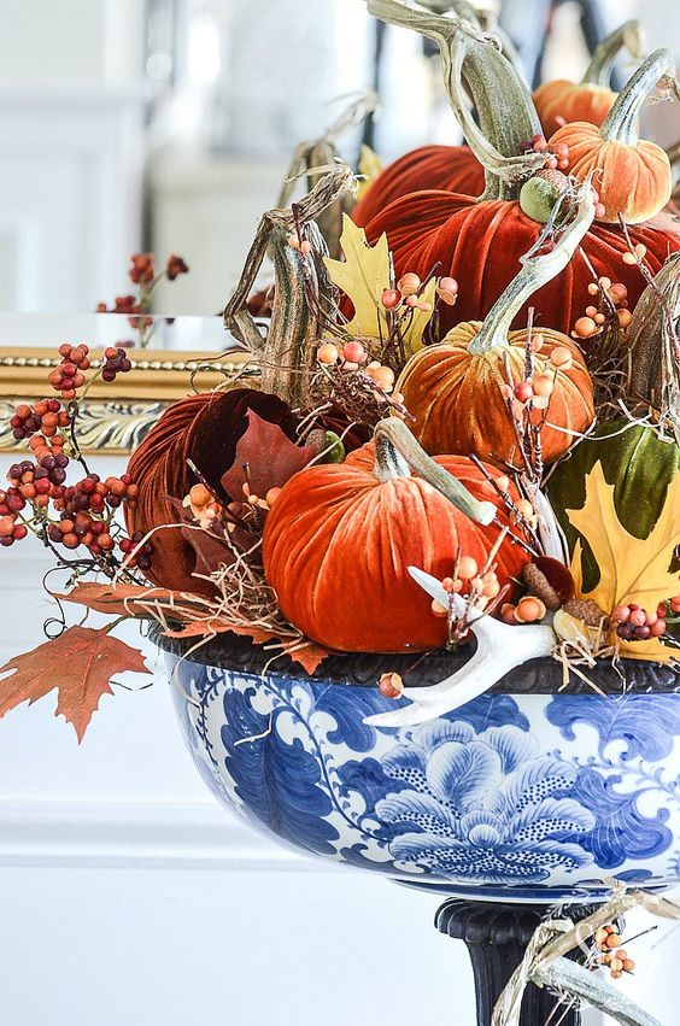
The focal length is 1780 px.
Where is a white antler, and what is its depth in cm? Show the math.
Position in the image: (475, 670)
Edges: (371, 726), (545, 625)
Apparent size = √((545 − 371)² + (726 − 625)²) = 201 px
Physical size ≈ 9.1 cm
Distance = focal length × physical size / apparent size = 1780 × 9.1 / 201 = 80.6 cm
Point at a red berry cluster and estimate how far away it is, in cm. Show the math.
Position in the image: (98, 494)
Edges: (54, 503), (138, 487)
Apparent size = √((138 − 54)² + (503 − 487)²) = 86 px
Physical size ≈ 4.6 cm
Distance = focal length × physical size / apparent size = 1780 × 4.6 / 86 = 95.2 cm
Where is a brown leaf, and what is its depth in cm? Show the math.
Position in the image: (118, 597)
Edges: (54, 596), (185, 601)
Apparent size = √((185 − 54)² + (601 − 596)²) = 131 px
Physical size ≈ 6.7 cm
Distance = focal length × physical size / apparent size = 1780 × 6.7 / 131 = 91.0 cm
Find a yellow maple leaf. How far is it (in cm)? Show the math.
Position in the image: (371, 286)
Edges: (343, 216), (414, 352)
Apparent size = √((414 − 343)² + (352 − 216)²) = 153 px
Physical size ≈ 8.4 cm
Distance = focal length × physical size / apparent size = 1780 × 8.4 / 153 = 97.7 cm
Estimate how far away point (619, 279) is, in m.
0.960
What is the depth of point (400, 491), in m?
0.843
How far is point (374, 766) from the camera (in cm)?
86.4
